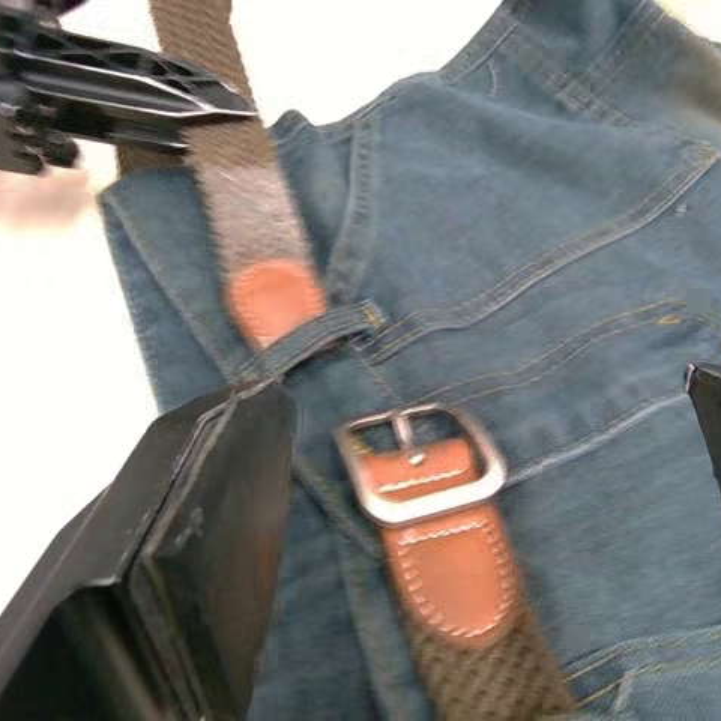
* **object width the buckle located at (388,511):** 44 mm
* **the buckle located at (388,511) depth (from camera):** 162 mm
